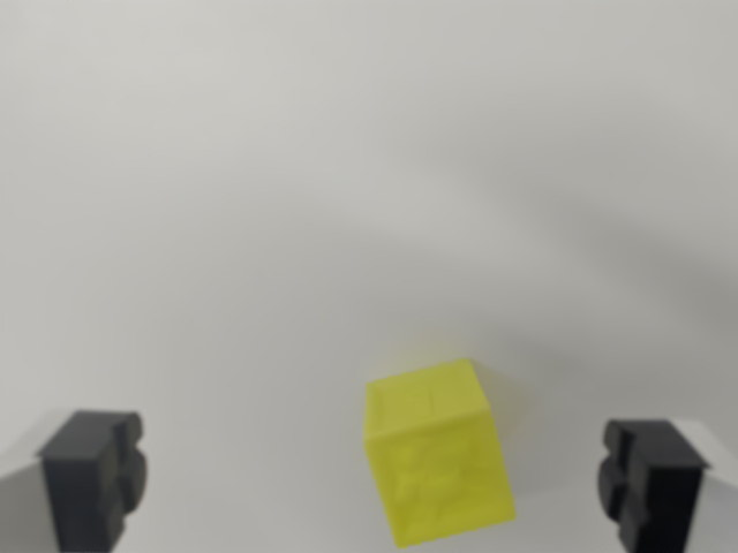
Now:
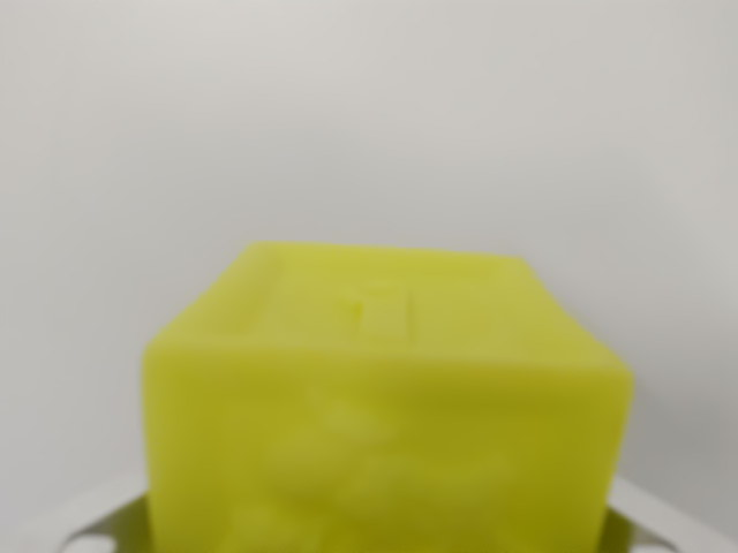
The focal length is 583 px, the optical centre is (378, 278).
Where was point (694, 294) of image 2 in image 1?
[694, 376]
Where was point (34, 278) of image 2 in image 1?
[192, 517]
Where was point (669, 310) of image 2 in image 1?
[678, 393]
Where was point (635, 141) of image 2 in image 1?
[603, 284]
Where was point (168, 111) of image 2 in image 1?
[253, 374]
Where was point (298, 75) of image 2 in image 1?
[336, 321]
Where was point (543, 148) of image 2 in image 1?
[534, 311]
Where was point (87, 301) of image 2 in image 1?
[234, 521]
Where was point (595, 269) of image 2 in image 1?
[607, 381]
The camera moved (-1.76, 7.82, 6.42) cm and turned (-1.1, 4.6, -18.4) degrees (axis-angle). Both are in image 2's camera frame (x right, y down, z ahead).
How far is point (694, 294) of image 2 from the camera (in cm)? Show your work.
Match in image 1: (694, 376)
Lens distortion: small
Corrected for the turn = (694, 376) rotated by (1.1, -4.6, 18.4) degrees = (593, 445)
Shift in y = 445 - 294 = 151 px
Pixels from centre = 445 - 278 = 167 px
Depth = (focal length × move down - pixels from centre × move ahead) / shift = (583 × 7.82 - 167 × 6.42) / 151 = (4559.06 - 1072.14) / 151 = 3486.92 / 151 = 23.1 cm
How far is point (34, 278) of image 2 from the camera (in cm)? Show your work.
Match in image 1: (192, 517)
Lens distortion: small
Corrected for the turn = (192, 517) rotated by (1.1, -4.6, 18.4) degrees = (74, 432)
Shift in y = 432 - 278 = 154 px
Pixels from centre = 432 - 278 = 154 px
Depth = (focal length × move down - pixels from centre × move ahead) / shift = (583 × 7.82 - 154 × 6.42) / 154 = (4559.06 - 988.68) / 154 = 3570.38 / 154 = 23.2 cm
